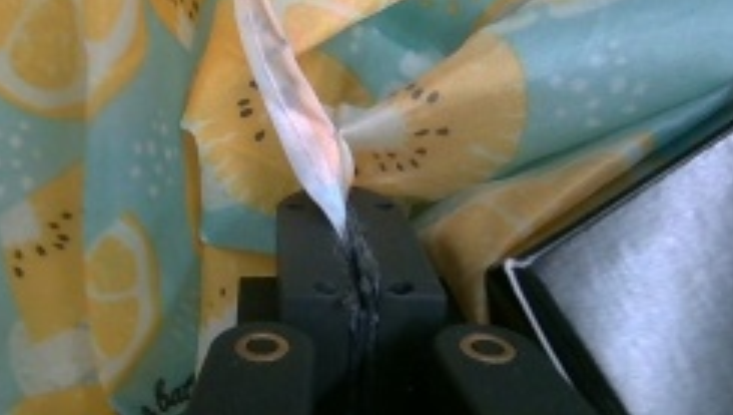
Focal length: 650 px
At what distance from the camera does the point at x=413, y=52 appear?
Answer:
Around 10.5 centimeters.
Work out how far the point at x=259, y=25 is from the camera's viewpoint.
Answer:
Approximately 8.9 centimeters.
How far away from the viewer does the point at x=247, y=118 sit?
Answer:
Approximately 9.1 centimeters.
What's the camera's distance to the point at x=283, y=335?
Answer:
The depth is 7.2 centimeters.
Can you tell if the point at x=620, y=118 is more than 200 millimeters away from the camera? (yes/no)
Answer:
no
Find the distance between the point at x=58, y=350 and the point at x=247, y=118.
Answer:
About 4.1 centimeters, straight-line.
